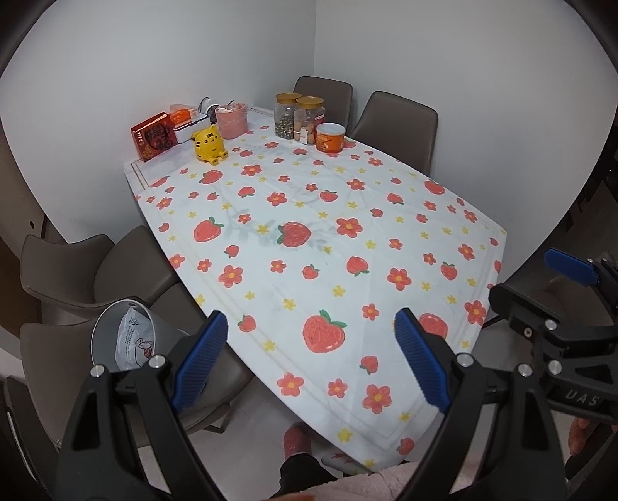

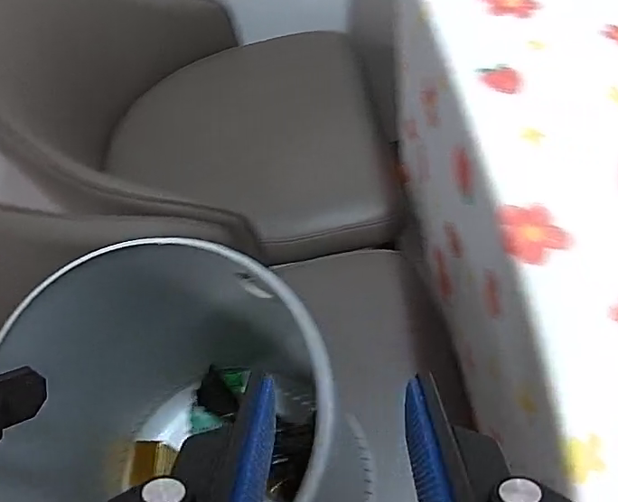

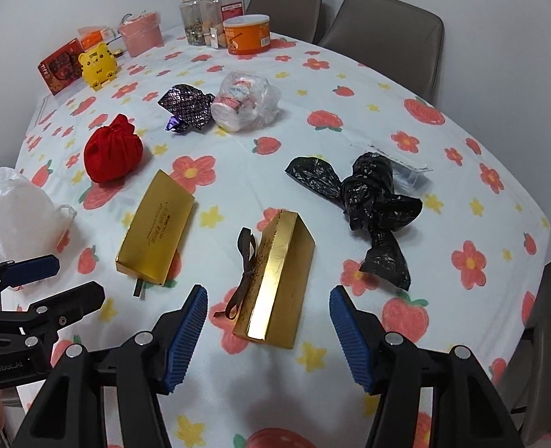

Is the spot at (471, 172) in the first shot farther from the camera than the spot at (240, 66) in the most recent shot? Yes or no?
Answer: yes
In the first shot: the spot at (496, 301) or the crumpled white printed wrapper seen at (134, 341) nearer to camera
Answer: the spot at (496, 301)
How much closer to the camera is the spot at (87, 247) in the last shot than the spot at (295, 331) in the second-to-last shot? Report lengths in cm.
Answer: 14.2 cm
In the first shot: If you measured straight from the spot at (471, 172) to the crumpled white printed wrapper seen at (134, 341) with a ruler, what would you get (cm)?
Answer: 159.7 cm
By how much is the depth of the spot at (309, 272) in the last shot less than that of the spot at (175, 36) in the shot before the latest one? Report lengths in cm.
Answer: 68.1 cm
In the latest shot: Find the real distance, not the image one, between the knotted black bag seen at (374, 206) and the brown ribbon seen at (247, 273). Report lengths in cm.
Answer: 12.1 cm
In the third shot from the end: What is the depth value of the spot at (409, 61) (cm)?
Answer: 87.9 cm
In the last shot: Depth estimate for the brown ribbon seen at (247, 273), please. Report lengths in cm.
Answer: 20.2 cm
